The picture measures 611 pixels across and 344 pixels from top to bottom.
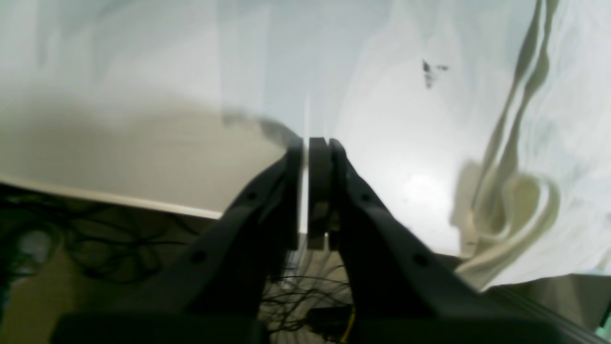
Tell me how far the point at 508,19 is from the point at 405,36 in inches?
2.88

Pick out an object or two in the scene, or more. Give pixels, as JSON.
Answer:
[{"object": "floor", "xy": [38, 312]}]

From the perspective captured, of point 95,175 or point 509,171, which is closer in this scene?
point 95,175

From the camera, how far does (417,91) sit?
0.139 m

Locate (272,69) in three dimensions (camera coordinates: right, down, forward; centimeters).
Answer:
(-1.7, -4.6, 11.3)

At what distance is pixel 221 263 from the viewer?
0.061 metres

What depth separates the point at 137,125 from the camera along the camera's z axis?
102 millimetres

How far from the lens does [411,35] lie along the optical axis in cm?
13.1

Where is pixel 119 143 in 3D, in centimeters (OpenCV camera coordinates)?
(-7.5, -1.2, 10.1)

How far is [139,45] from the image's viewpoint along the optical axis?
3.80 inches

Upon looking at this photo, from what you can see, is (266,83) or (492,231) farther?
(492,231)

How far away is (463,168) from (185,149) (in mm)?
156

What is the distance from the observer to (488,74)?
153mm

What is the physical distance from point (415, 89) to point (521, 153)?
10.3 cm

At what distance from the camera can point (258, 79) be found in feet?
0.369

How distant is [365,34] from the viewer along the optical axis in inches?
4.87

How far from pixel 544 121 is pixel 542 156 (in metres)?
0.025
